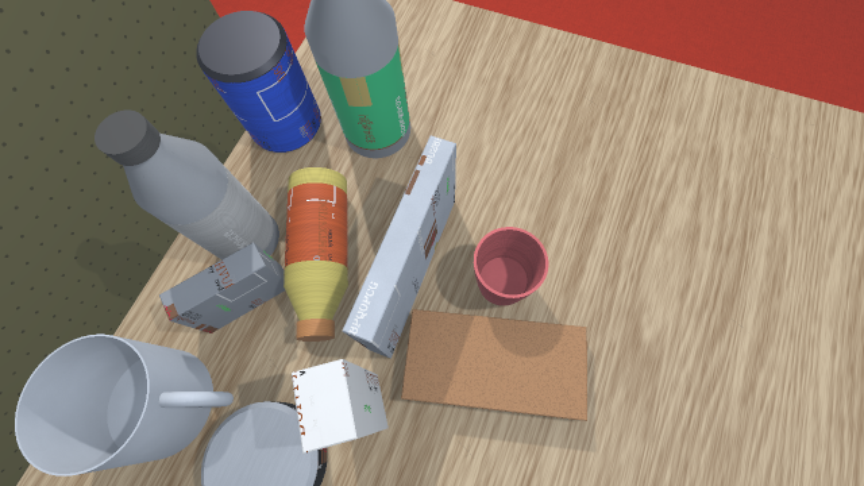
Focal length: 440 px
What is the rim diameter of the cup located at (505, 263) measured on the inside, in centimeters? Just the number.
5.2
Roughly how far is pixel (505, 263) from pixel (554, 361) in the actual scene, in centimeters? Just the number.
9.1
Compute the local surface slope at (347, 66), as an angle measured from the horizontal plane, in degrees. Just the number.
90
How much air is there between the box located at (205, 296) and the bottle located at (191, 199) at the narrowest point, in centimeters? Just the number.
1.2
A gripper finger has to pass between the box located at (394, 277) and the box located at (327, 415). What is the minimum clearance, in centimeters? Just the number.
1.6
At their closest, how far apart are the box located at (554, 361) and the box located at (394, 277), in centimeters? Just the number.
0.4
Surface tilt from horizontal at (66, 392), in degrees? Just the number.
90
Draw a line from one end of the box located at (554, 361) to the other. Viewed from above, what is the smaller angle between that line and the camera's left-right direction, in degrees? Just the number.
6
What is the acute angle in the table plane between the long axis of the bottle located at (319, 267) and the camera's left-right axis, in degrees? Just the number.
86
